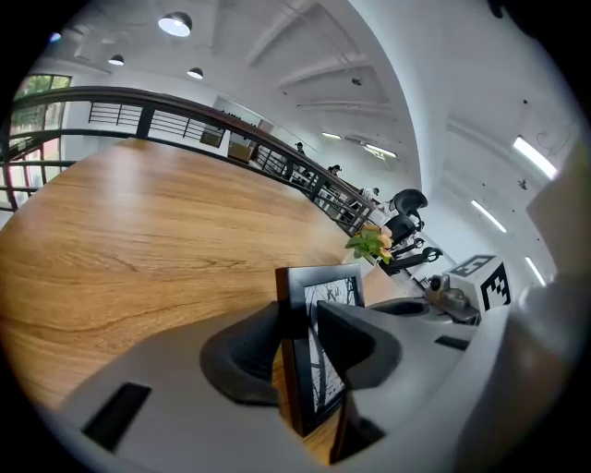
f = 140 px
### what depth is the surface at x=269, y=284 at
7.6 inches

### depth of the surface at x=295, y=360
3.3 inches

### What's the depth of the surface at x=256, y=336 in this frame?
2.6 inches

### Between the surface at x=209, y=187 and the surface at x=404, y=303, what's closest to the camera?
the surface at x=404, y=303

